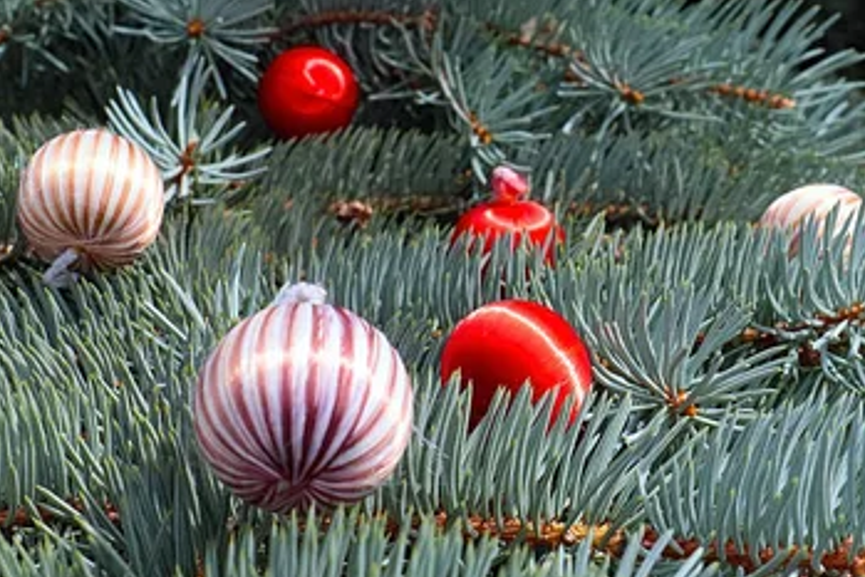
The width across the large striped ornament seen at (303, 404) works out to 4.4 centimeters.
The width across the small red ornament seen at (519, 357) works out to 3.2 centimeters.
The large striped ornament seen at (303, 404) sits 40.1 centimeters from the camera.
